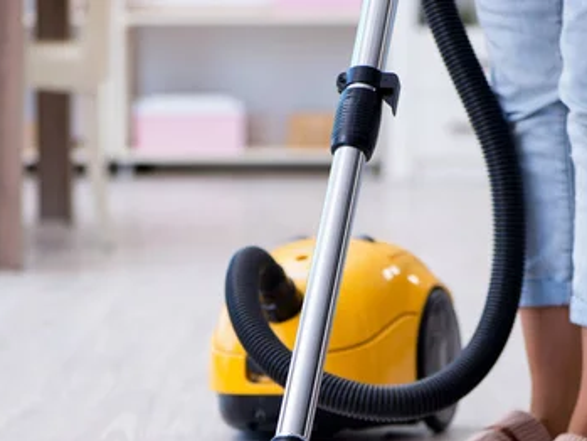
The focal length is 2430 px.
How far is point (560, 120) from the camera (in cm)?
271.1
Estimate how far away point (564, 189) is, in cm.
272.1
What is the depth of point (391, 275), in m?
2.980
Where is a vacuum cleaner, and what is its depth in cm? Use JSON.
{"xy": [359, 342], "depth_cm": 291.2}
